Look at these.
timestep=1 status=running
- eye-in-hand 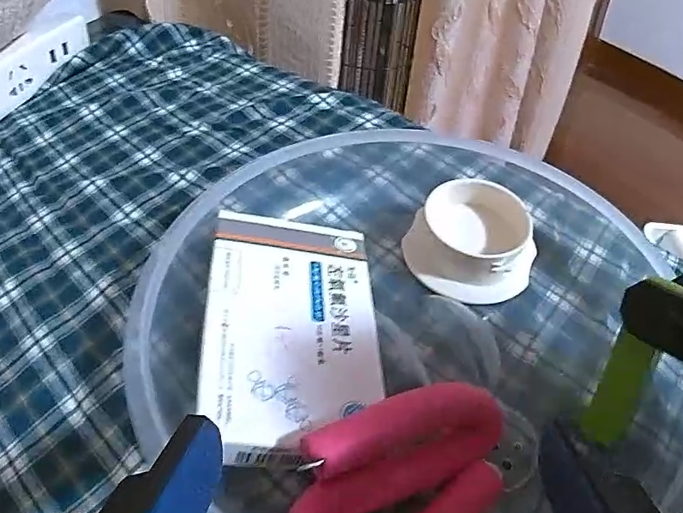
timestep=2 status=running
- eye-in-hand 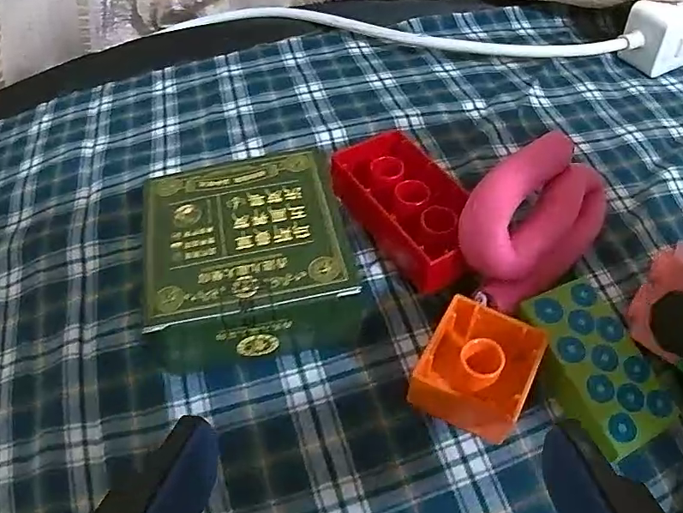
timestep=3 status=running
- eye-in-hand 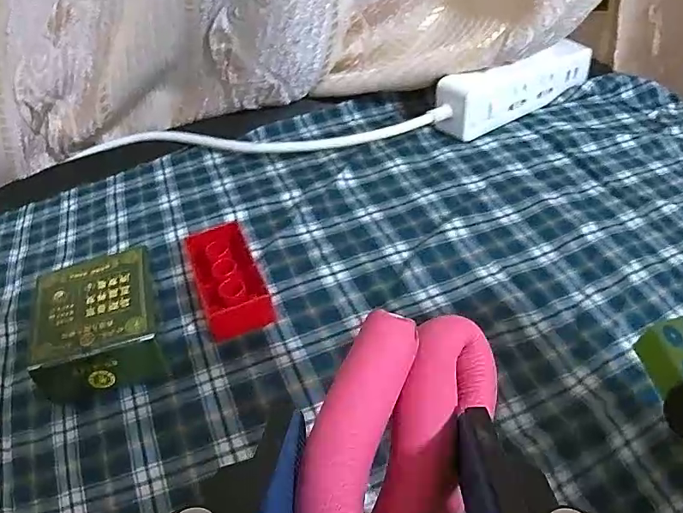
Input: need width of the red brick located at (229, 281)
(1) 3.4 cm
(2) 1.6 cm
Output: 1
